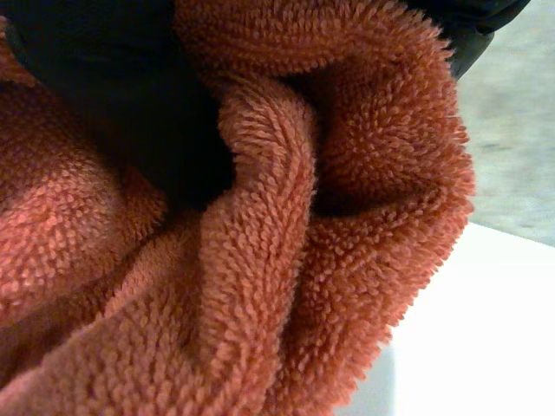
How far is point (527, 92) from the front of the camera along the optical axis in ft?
1.39

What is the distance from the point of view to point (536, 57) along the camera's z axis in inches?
16.26

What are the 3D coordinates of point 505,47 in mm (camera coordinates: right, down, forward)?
(286, -196, 420)

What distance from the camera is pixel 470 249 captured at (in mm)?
361

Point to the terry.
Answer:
(286, 260)

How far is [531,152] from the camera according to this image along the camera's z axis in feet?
1.44

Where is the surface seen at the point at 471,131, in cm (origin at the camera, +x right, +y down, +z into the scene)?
(26.4, -9.9, 45.6)

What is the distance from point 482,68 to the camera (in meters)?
0.43

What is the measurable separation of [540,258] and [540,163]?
13.3 centimetres

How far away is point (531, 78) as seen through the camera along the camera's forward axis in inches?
16.53

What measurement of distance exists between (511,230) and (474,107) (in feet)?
0.59

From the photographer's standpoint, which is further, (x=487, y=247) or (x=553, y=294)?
(x=487, y=247)

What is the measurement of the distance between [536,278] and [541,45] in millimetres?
286

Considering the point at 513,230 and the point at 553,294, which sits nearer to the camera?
the point at 553,294

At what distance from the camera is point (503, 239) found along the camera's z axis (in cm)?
42.6

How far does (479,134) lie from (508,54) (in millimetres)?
101

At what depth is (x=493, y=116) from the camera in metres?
0.44
